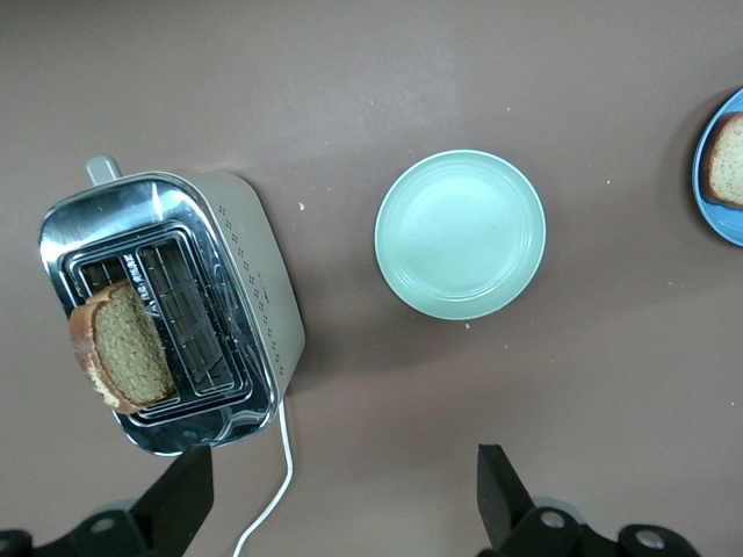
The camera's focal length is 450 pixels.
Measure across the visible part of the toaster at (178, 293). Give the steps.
Physical span ≈ 24.2 cm
Edges: (126, 176), (242, 437)
Span in the image = √((242 - 126)² + (437 - 176)²) = 286 px
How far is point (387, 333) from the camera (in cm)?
57.6
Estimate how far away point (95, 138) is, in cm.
51.9
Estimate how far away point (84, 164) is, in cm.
52.6
